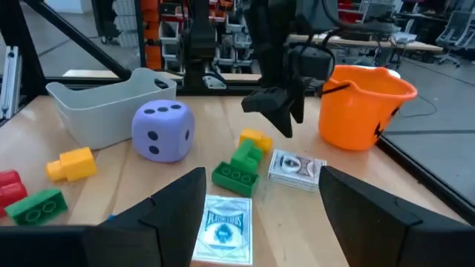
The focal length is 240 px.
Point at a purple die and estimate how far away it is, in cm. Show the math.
Position in the image: (164, 118)
Opposite edges: (132, 128), (194, 132)
Size in the image = √((194 − 132)² + (132 − 128)²) = 62 px
Real size ≈ 9.8 cm
Distance = focal length × real size / size in the image = 240 × 9.8 / 62 = 37.9 cm
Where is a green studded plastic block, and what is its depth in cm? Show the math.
Position in the image: (234, 179)
Opposite edges: (230, 189), (239, 168)
Size in the image = √((239 − 230)² + (189 − 168)²) = 23 px
Real size ≈ 3.5 cm
Distance = focal length × real size / size in the image = 240 × 3.5 / 23 = 36.5 cm
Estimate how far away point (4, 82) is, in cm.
46.7
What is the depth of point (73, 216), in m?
0.29
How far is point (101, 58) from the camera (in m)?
0.53
